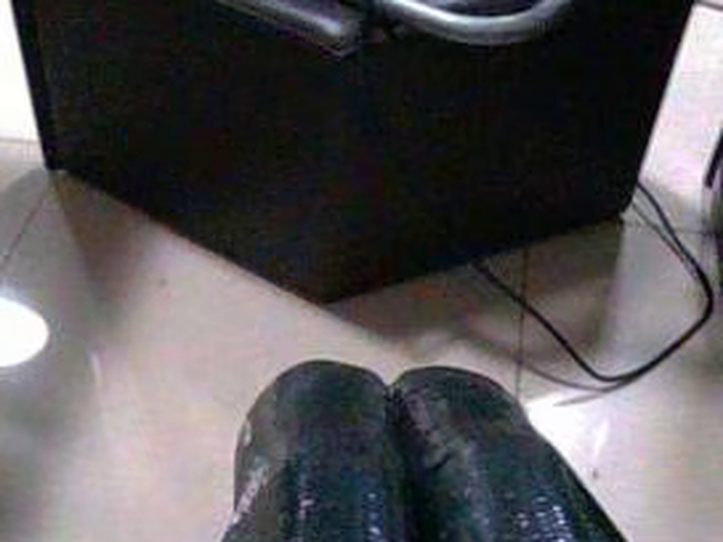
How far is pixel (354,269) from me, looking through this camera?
roughly 1031 mm
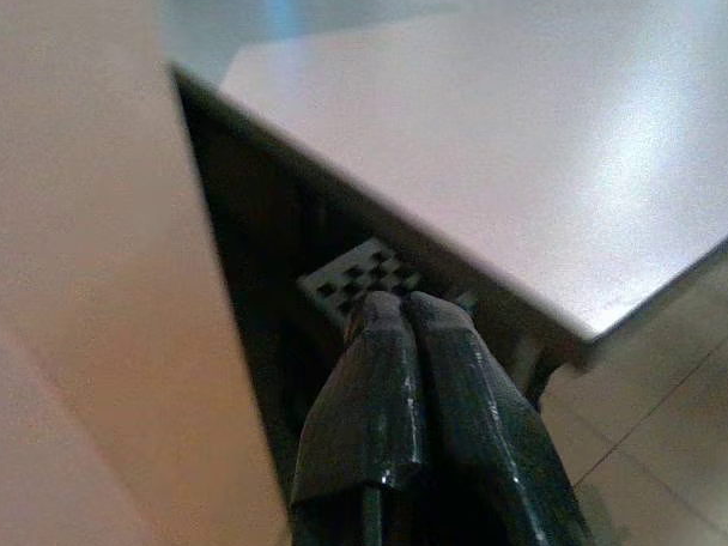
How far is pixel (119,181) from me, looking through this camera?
roughly 212 mm
